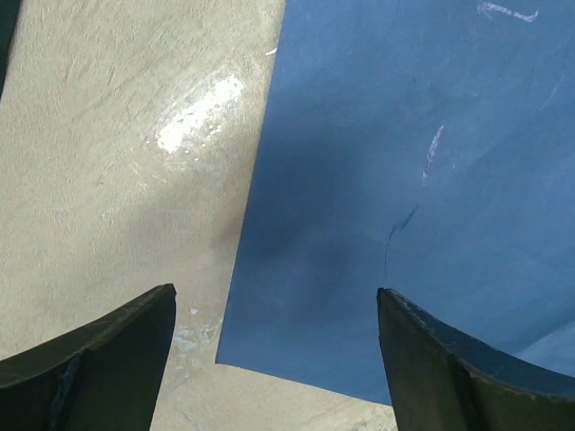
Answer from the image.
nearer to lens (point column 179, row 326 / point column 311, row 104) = point column 311, row 104
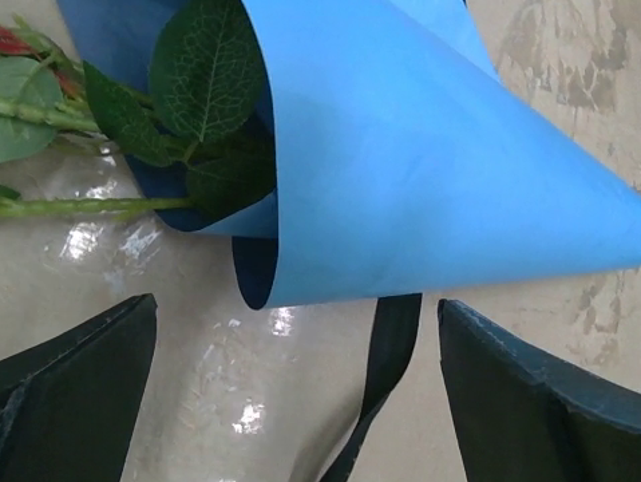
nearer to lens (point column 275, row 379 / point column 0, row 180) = point column 0, row 180
